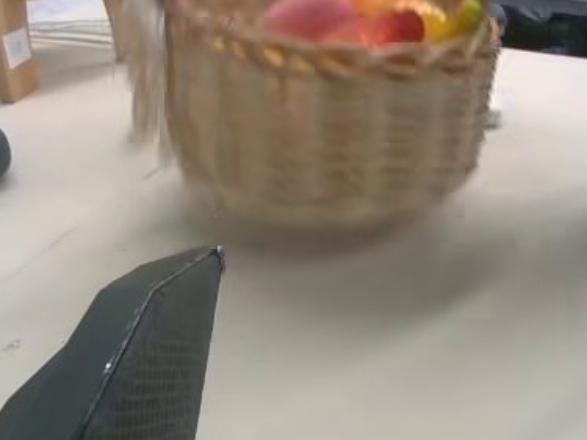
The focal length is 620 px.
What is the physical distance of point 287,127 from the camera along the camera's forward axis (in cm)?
31.2

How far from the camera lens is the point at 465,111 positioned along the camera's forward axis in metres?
0.330

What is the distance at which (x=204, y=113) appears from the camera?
1.085ft

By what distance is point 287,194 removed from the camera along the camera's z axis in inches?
13.26

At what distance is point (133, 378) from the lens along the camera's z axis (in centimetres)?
6.8

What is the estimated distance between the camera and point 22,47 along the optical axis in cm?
62.5

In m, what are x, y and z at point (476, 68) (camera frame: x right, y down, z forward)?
(0.097, -0.081, 0.320)

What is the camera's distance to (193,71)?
12.68 inches

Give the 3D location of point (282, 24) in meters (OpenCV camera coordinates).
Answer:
(-0.006, -0.117, 0.370)

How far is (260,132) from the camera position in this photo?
0.318m

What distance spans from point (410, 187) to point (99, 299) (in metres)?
0.279

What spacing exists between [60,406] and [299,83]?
0.819 feet

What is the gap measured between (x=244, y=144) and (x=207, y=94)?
1.24 inches

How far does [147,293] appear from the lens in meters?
0.076

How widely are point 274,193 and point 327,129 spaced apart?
51mm

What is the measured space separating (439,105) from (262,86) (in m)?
0.091

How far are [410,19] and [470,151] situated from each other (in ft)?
0.308

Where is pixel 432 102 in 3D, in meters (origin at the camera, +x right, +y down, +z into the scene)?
(0.071, -0.060, 0.311)
